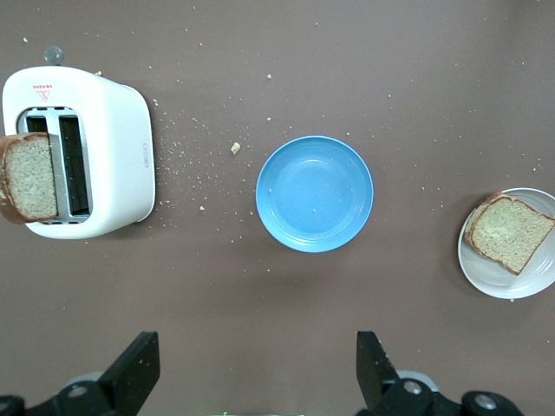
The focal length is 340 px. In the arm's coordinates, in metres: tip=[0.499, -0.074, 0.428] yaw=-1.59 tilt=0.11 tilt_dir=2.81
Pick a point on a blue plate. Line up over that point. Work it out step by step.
Blue plate: at (315, 188)
Where the gripper would land: (282, 199)
Gap right in the picture ≈ 0.057 m
Gap up in the picture ≈ 0.018 m
Picture right, in the arm's axes = (cos(yaw), sin(yaw)) = (cos(-1.59), sin(-1.59)) = (-0.019, -1.000)
Picture up, in the arm's axes = (-sin(yaw), cos(yaw)) = (1.000, -0.019)
Move = gap right × picture right + gap up × picture up = 0.057 × (-0.019, -1.000) + 0.018 × (1.000, -0.019) = (0.017, -0.057) m
Target = tip + move = (0.499, -0.074) + (0.017, -0.057) = (0.516, -0.131) m
Distance to move = √(0.017² + (-0.057)²) = 0.059 m
Lined up before the move (within 0.02 m)? 0.059 ≥ 0.02, so no
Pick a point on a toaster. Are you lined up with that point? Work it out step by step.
Toaster: at (95, 119)
Where the gripper would land: (282, 199)
Gap right in the picture ≈ -0.230 m
Gap up in the picture ≈ 0.132 m
Picture right, in the arm's axes = (cos(yaw), sin(yaw)) = (cos(-1.59), sin(-1.59)) = (-0.019, -1.000)
Picture up, in the arm's axes = (-sin(yaw), cos(yaw)) = (1.000, -0.019)
Move = gap right × picture right + gap up × picture up = -0.230 × (-0.019, -1.000) + 0.132 × (1.000, -0.019) = (0.136, 0.227) m
Target = tip + move = (0.499, -0.074) + (0.136, 0.227) = (0.635, 0.153) m
Distance to move = √(0.136² + 0.227²) = 0.265 m
Lined up (within 0.02 m)? 0.265 ≥ 0.02, so no
